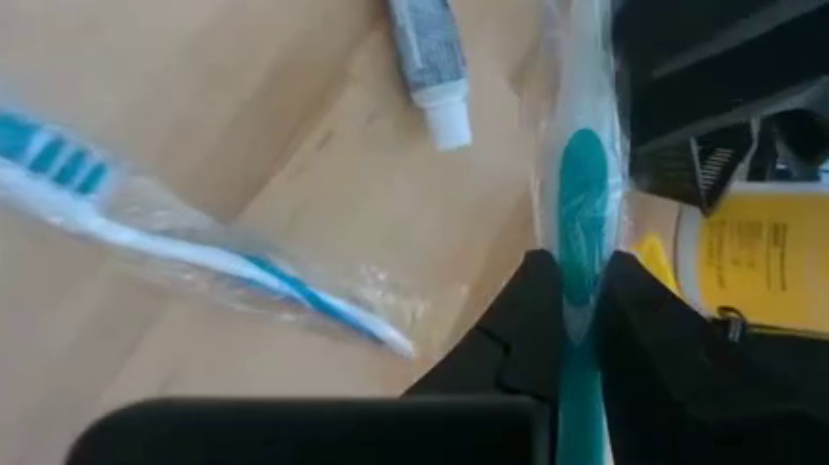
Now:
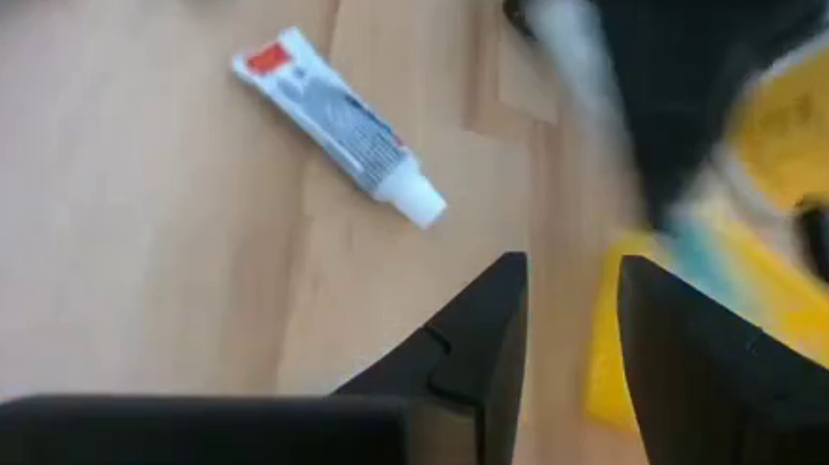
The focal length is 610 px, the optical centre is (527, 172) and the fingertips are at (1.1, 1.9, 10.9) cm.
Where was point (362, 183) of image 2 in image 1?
[411, 78]
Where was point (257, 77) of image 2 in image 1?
out of view
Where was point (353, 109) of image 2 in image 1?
[440, 9]
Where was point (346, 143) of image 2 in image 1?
[419, 33]
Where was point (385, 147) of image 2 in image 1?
[449, 58]
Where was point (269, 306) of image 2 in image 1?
[275, 139]
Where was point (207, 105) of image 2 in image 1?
out of view
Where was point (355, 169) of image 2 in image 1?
[413, 61]
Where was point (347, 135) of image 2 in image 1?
[423, 29]
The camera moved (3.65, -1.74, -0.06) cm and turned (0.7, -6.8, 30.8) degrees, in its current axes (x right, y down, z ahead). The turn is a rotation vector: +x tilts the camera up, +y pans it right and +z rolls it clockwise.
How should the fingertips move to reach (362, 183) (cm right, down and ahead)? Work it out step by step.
Match in image 1: (411, 78)
Lens distortion: small
Corrected for the turn = (411, 78) rotated by (-0.7, 6.8, -30.8) degrees = (452, 139)
Shift in x = 452 - 362 = 90 px
Pixels from centre = 452 - 527 = -75 px
Depth = (focal length · move right - pixels from centre · move ahead) / shift = (610 · 3.65 - (-75) · (-0.06)) / 90 = (2226.5 - 4.5) / 90 = 2222 / 90 = 24.7 cm
Right of the camera = (x - centre x) · depth / focal length = (362 - 527) · 24.7 / 610 = -6.7 cm
Down from the camera = (y - centre y) · depth / focal length = (183 - 172) · 24.7 / 610 = 0.4 cm
Offset = (right, down, depth) - fingertips = (-6.7, 0.4, 24.7) - (1.1, 1.9, 10.9) = (-7.8, -1.5, 13.8) cm
Between the fingers? no
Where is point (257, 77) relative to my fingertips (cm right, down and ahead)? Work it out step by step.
Match in image 1: out of view, so can't triangulate
Depth ≈ 23.8 cm
Right of the camera = (x - centre x) · depth / focal length = (257 - 527) · 23.8 / 610 = -10.5 cm
Down from the camera = (y - centre y) · depth / focal length = (77 - 172) · 23.8 / 610 = -3.7 cm
Offset = (right, down, depth) - fingertips = (-10.5, -3.7, 23.8) - (1.1, 1.9, 10.9) = (-11.6, -5.6, 12.9) cm
Between the fingers? no
